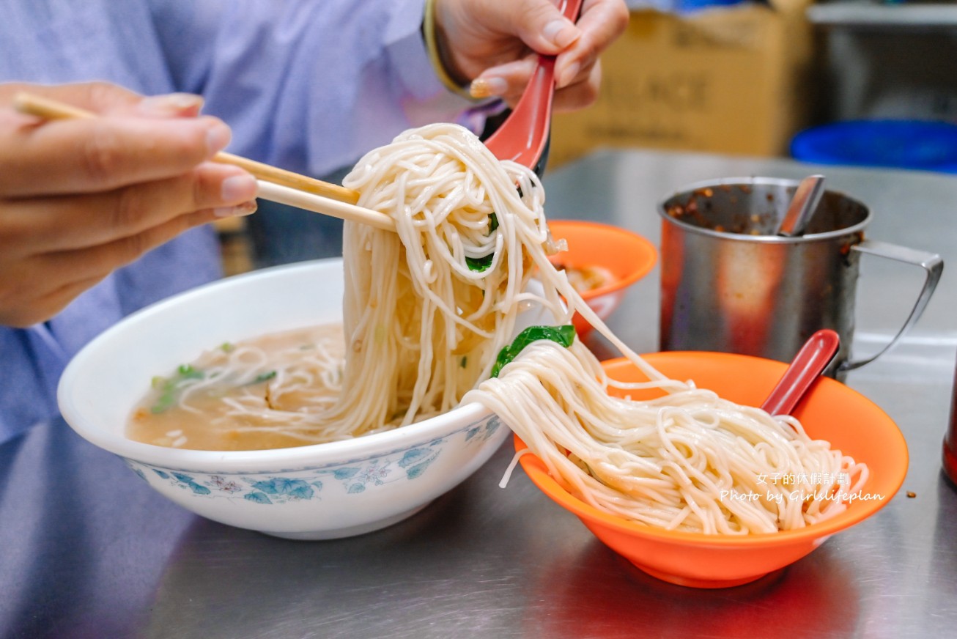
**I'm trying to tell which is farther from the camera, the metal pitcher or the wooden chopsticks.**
the metal pitcher

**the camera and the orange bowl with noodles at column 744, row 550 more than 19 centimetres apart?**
yes

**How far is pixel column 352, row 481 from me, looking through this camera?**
46.8 centimetres

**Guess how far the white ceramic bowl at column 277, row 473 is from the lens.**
45.6 centimetres

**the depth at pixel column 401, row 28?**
75.0 centimetres

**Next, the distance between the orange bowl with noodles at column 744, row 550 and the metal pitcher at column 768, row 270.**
18.2 centimetres

